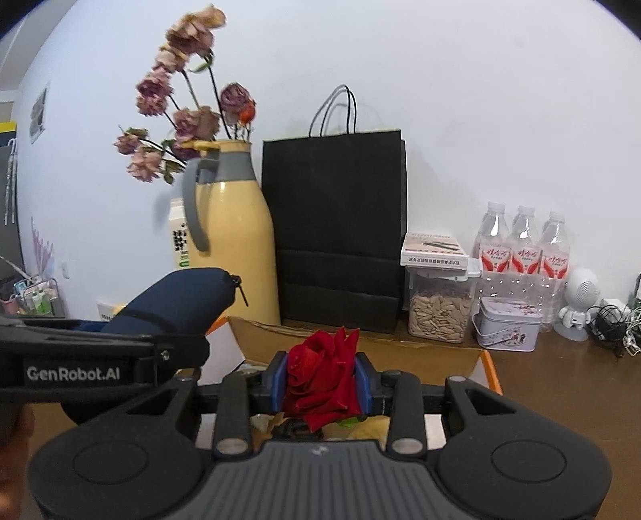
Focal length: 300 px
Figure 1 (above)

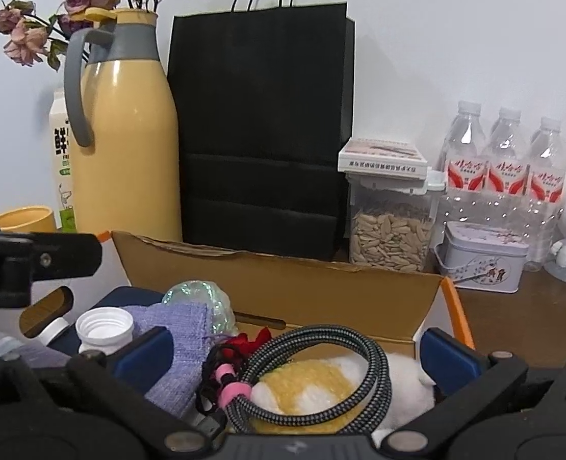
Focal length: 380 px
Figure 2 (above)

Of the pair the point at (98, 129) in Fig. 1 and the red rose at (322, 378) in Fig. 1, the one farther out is the point at (98, 129) in Fig. 1.
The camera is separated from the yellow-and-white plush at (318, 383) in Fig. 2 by 19.1 centimetres.
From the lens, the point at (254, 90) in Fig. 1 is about 55.0 centimetres away.
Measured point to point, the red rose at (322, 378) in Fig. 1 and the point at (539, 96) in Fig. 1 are 62.0 centimetres apart.
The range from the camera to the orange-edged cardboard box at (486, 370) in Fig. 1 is 25.5 centimetres.
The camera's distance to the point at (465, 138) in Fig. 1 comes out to 44.8 centimetres.
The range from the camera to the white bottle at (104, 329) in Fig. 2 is 22.6 centimetres.
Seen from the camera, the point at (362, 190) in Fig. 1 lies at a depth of 44.1 centimetres.
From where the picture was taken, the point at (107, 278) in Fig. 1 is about 96.6 centimetres away.
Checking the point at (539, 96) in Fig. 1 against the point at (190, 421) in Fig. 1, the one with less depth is the point at (190, 421) in Fig. 1.
